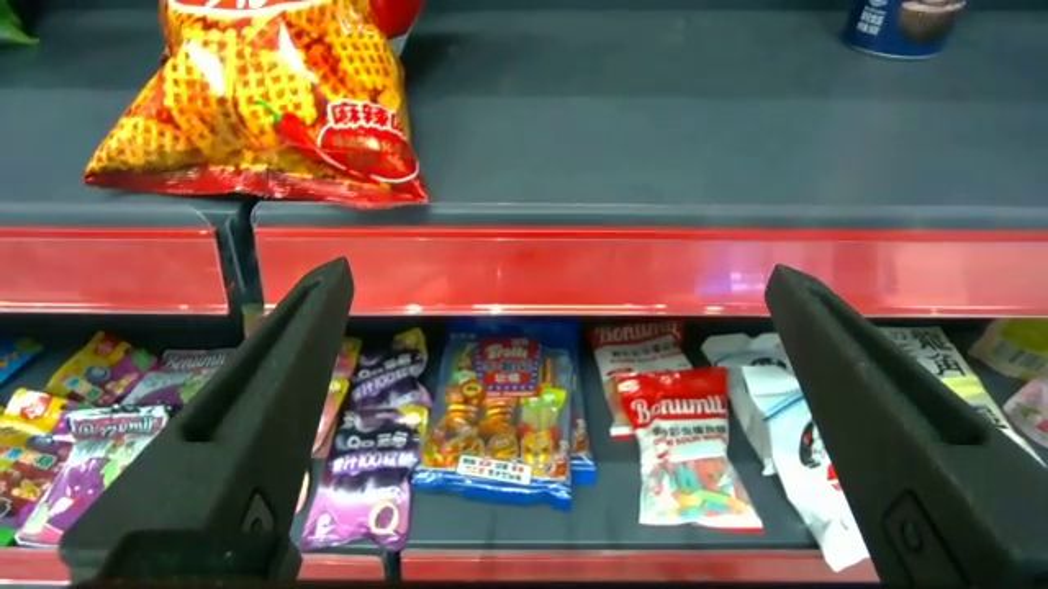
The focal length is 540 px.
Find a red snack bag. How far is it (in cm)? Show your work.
Position in the image: (267, 113)
Opposite edges: (133, 103), (405, 103)
Size in pixels = 405 - 133 = 272 px
Real size ≈ 11.0 cm
Depth = focal length * real size / size in pixels = 540 * 11.0 / 272 = 21.8 cm
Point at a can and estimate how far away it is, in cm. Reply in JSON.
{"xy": [896, 30], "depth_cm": 35.0}
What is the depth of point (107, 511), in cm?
6.5
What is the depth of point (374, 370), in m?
0.644
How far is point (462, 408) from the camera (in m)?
0.569
